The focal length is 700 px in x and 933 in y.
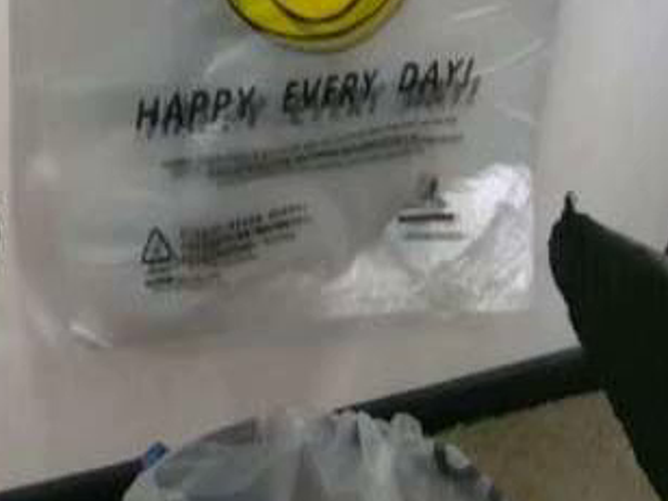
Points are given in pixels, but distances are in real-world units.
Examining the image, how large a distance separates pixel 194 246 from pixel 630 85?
0.42m

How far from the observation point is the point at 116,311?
0.42 metres

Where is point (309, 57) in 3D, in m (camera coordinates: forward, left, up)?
(0.417, 0.015, 0.085)

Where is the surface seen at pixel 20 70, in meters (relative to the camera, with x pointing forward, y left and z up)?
(0.346, 0.163, 0.071)

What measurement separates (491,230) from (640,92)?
0.807 ft

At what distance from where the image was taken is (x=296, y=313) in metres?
0.48

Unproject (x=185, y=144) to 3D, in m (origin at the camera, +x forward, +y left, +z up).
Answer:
(0.404, 0.087, 0.047)

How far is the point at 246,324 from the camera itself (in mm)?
462

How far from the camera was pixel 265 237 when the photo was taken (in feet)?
1.46

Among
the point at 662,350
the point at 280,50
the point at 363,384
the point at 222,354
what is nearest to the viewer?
the point at 662,350

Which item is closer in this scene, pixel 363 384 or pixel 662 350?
pixel 662 350

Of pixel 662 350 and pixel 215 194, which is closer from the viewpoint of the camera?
pixel 662 350

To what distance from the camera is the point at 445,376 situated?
2.366 ft

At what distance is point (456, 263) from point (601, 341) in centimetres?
38.7

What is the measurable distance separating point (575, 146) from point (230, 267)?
356 millimetres

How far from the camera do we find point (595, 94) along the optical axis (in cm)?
63.7

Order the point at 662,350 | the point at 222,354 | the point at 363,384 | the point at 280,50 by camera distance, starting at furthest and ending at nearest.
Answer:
the point at 363,384, the point at 222,354, the point at 280,50, the point at 662,350

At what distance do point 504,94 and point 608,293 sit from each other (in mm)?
385

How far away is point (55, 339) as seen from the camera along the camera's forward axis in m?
0.42

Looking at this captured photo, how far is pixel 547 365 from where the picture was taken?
2.627ft

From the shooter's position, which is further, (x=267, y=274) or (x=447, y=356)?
(x=447, y=356)

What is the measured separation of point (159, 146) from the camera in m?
0.40

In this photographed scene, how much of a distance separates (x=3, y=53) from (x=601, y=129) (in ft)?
1.67
